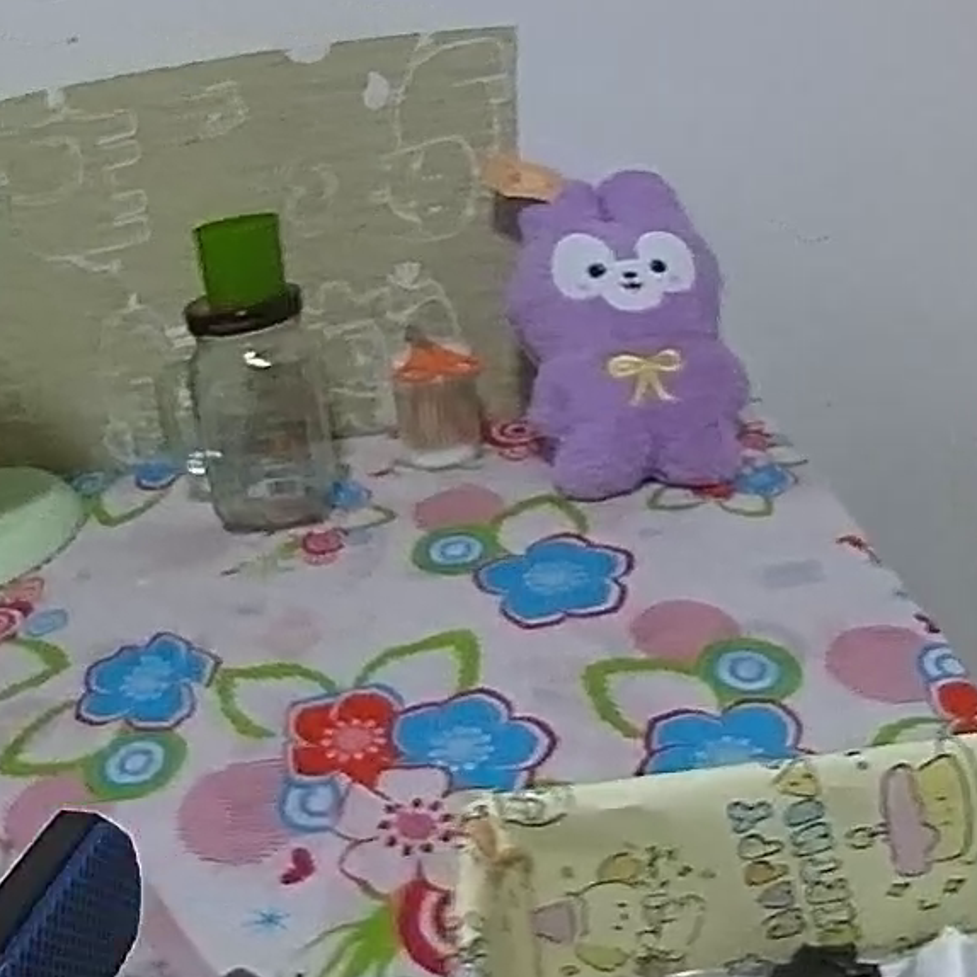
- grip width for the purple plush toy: 12.0 centimeters
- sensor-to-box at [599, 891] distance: 27.9 centimeters
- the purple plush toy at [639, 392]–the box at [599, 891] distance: 38.8 centimeters
